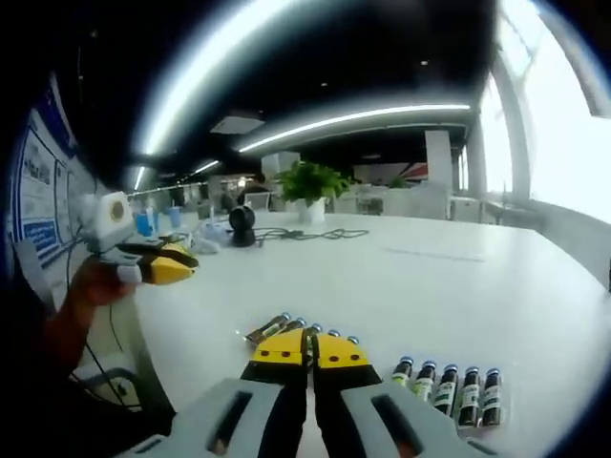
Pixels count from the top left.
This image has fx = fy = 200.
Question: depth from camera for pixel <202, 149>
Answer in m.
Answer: About 4.869 m.

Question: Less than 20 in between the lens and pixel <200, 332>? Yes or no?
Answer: Yes

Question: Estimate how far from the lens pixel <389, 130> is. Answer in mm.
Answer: 4584 mm, roughly.

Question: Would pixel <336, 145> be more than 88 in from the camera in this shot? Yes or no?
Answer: Yes

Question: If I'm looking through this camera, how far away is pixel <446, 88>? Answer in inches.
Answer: I'd estimate 92.1 in.

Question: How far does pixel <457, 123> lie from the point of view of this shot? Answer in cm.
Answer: 337.3 cm or so.

